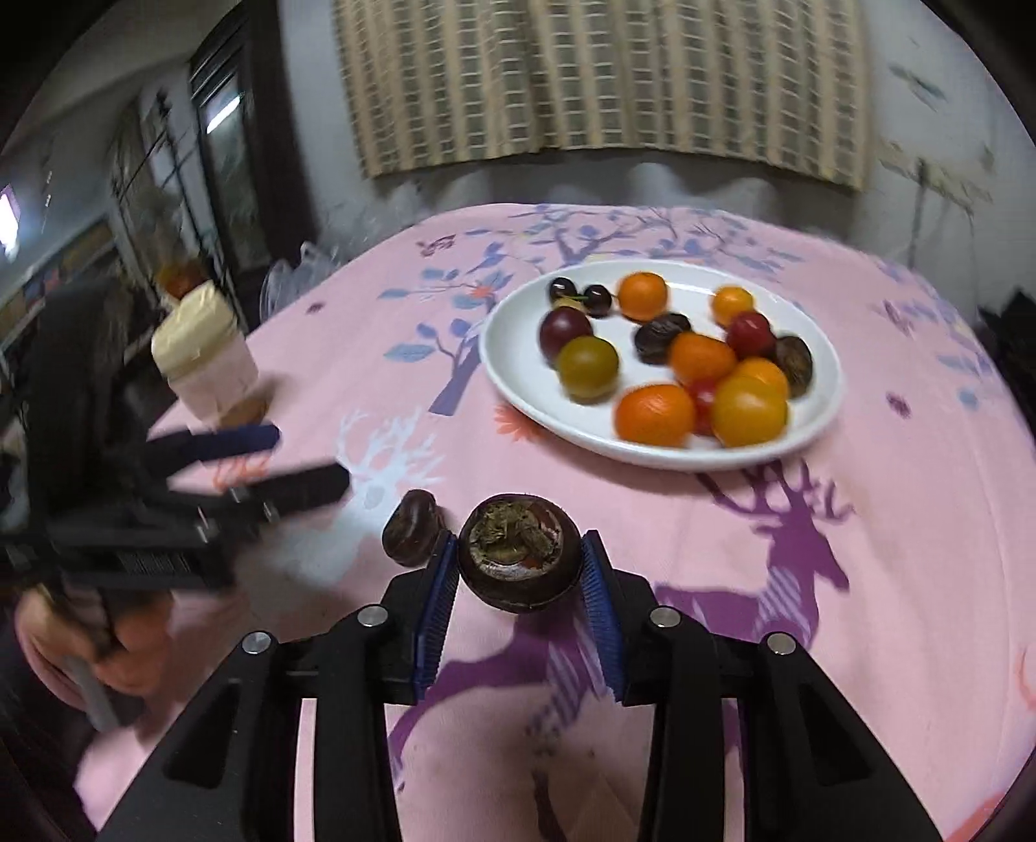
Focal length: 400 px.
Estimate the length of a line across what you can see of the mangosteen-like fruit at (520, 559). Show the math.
True size ≈ 3.6 cm
Opposite edges: (520, 494), (520, 613)
Size in the image = 613 - 494 = 119 px
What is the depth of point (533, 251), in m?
0.439
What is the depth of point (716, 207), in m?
0.797
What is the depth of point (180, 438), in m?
0.155
